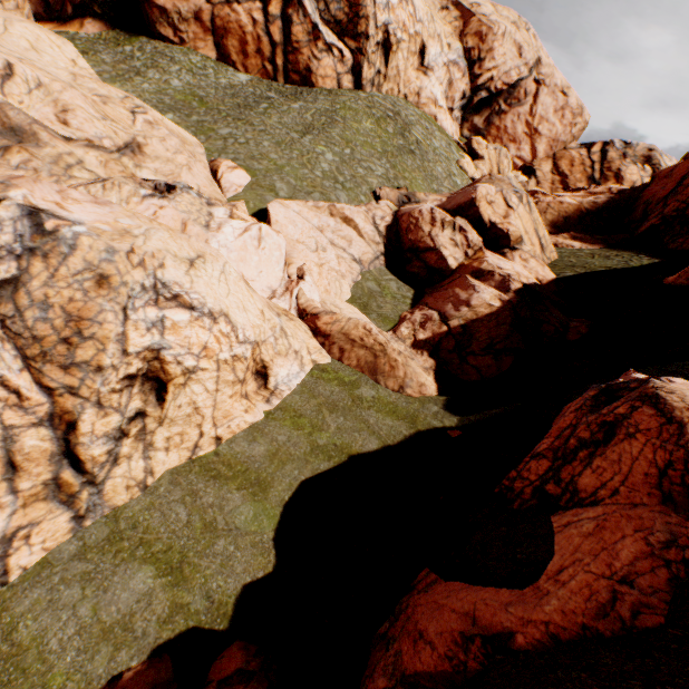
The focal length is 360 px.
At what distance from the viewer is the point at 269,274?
18.1 meters

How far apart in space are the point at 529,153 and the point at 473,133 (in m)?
10.5

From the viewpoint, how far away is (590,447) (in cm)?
873

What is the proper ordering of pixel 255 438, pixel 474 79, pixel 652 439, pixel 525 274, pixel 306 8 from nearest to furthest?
pixel 652 439 < pixel 255 438 < pixel 525 274 < pixel 306 8 < pixel 474 79

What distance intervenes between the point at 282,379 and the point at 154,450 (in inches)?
218

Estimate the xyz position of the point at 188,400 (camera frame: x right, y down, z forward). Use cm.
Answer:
(-499, 180, 1151)

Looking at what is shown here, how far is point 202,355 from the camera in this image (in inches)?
448

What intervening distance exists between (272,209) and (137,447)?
1571 centimetres

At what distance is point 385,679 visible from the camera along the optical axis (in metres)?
7.73

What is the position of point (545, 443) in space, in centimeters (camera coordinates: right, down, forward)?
(568, 278, 1003)

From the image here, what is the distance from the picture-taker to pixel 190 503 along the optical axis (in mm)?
11218

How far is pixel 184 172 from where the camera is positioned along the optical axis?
21.8 metres

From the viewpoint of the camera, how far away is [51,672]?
8.01 meters

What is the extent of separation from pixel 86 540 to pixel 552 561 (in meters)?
11.9

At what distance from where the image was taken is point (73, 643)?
27.6 ft

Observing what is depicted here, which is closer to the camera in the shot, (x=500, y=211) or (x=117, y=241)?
(x=117, y=241)

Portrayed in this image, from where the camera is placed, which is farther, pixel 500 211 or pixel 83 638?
pixel 500 211

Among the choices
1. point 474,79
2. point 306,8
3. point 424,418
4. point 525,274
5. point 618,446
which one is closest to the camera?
point 618,446

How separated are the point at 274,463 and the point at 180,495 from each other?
3.10 metres

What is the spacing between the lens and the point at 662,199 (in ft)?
112

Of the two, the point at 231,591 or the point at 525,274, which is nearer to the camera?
the point at 231,591

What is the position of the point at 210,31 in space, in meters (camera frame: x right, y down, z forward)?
(-13.73, -31.95, 36.46)

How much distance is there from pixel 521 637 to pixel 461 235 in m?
22.5
